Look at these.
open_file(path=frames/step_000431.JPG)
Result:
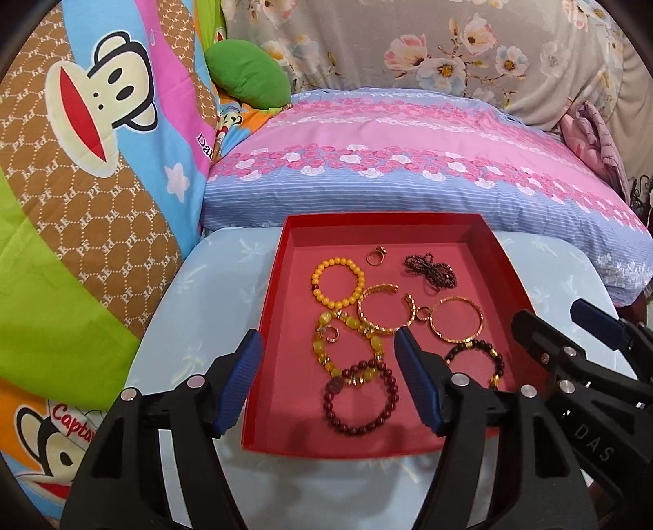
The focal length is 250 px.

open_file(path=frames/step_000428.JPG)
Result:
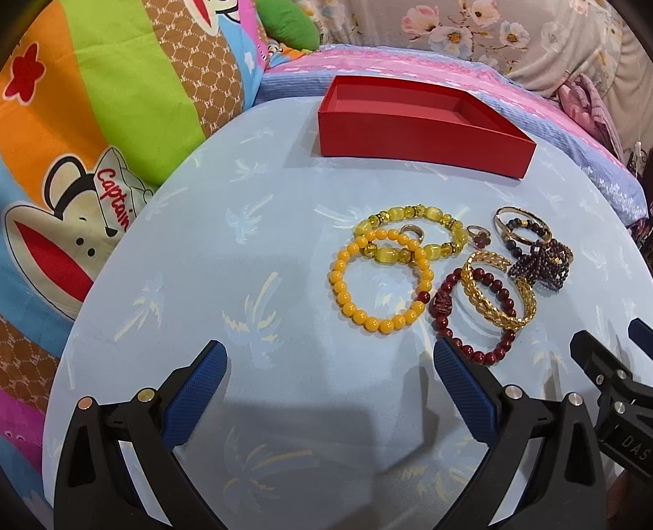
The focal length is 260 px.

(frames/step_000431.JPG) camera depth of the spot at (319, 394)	19.0 cm
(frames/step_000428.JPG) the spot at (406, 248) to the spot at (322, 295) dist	6.1 cm
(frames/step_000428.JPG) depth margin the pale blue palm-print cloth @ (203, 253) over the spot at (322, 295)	2.2 cm
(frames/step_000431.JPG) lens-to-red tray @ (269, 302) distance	20.9 cm
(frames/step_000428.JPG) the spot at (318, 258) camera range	16.2 cm
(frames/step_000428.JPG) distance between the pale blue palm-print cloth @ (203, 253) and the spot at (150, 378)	9.3 cm
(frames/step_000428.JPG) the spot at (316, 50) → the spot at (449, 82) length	61.0 cm
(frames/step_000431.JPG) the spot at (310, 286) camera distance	26.9 cm
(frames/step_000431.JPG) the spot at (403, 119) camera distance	58.7 cm
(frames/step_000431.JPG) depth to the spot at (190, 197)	34.1 cm
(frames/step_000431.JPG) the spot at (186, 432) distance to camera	5.0 cm
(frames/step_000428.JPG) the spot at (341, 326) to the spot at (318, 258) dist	4.8 cm
